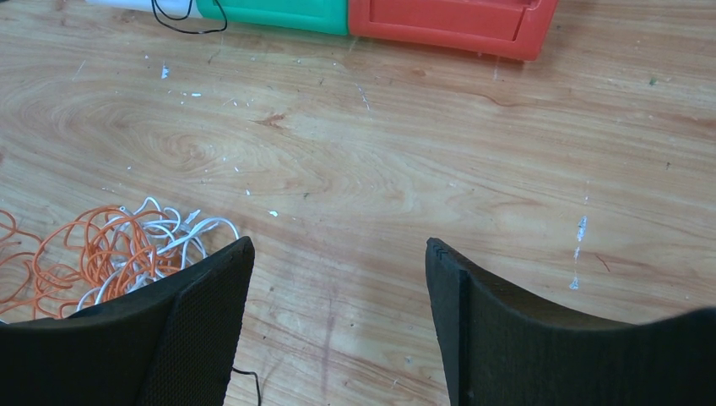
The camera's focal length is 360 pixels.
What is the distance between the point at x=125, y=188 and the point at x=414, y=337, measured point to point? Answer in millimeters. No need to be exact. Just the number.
243

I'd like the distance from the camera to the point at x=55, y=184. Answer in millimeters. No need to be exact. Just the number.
298

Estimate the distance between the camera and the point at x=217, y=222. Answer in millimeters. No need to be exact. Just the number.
257

